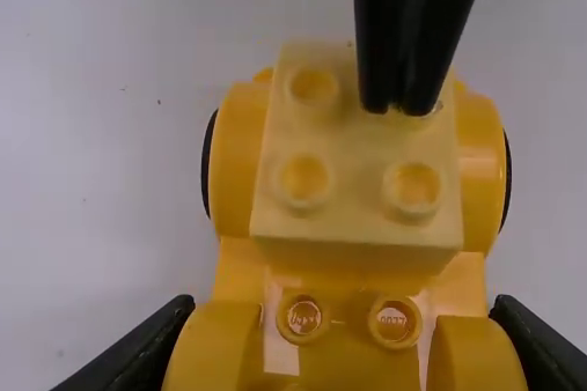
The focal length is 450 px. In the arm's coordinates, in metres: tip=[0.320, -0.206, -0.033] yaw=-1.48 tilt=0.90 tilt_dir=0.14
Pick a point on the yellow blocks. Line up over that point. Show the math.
Yellow blocks: pixel (344, 376)
Where the gripper would land: (338, 323)
Offset right in the image ~ 0.001 m
Offset up in the image ~ -0.010 m
Image right, in the arm's axes = (cos(yaw), sin(yaw)) = (cos(-1.48), sin(-1.48)) = (0.091, -0.996)
Image up, in the arm's axes = (-sin(yaw), cos(yaw)) = (0.996, 0.091)
Move = offset right * image right + offset up * image up = 0.001 * (0.091, -0.996) + (-0.010) * (0.996, 0.091) = (-0.010, -0.002) m
New position = tip + move = (0.320, -0.206) + (-0.010, -0.002) = (0.310, -0.208) m
Length of the move = sqrt((-0.010)**2 + (-0.002)**2) = 0.010 m
Lined up before moving (within 0.02 m)? 0.010 < 0.02, so yes
